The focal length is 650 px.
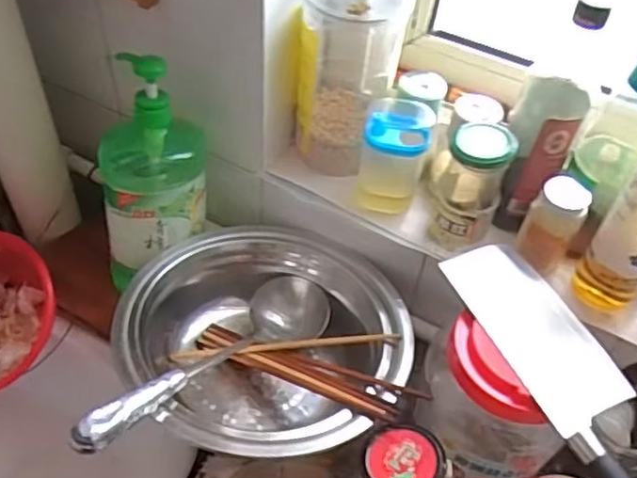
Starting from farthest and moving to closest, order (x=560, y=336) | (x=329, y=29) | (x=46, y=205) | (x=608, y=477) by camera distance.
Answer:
(x=46, y=205), (x=329, y=29), (x=560, y=336), (x=608, y=477)

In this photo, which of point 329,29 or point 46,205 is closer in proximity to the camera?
point 329,29

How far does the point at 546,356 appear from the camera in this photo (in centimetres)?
53.1

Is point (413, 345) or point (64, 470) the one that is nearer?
point (413, 345)

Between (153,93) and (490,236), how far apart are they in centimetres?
35.9

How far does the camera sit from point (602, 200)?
62.5 centimetres

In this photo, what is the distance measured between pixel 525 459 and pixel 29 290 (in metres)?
0.538

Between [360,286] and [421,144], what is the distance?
0.157m

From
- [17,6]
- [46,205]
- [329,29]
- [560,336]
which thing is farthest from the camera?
[46,205]

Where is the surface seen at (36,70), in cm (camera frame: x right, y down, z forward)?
(-29.1, -17.4, 66.5)

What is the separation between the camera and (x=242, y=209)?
746 millimetres

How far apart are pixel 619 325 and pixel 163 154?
0.477m

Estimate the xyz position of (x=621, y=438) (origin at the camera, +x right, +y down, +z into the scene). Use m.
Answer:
(0.267, 0.175, 0.570)

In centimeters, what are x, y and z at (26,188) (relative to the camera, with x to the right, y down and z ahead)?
(-33.6, -5.8, 74.2)

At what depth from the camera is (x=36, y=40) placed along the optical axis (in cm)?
64.7

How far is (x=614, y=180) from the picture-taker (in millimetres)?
613

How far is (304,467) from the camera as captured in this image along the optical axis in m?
0.624

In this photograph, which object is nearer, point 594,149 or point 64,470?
point 594,149

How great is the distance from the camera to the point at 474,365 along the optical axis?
535 millimetres

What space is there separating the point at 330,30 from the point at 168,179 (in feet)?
0.765

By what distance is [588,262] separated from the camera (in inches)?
23.80

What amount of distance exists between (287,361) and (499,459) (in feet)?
0.701

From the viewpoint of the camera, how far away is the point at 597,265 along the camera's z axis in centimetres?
59.3
